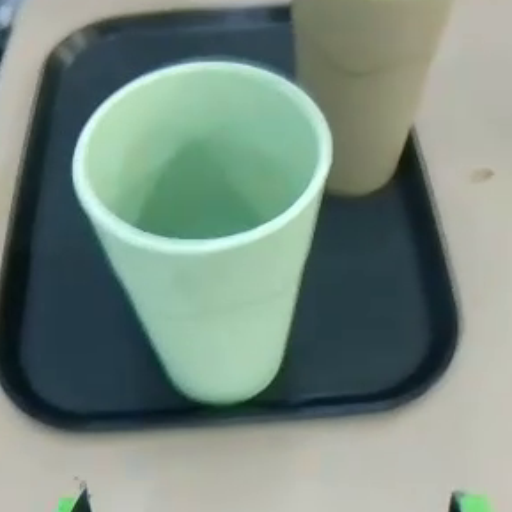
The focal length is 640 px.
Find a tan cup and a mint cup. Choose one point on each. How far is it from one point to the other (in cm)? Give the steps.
Tan cup: pixel (372, 32), depth ≈ 27.5 cm
Mint cup: pixel (199, 167), depth ≈ 26.9 cm
Gap across the image ≈ 10.5 cm
Depth gap = 27.5 - 26.9 = 0.6 cm
Straight-line distance = √(gap across the image² + depth gap²) = √(10.5² + 0.6²) = 10.5 cm
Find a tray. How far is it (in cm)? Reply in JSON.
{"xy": [372, 342], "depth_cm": 35.4}
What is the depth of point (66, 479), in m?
0.319
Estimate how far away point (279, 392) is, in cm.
34.1
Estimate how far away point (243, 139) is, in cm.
25.1
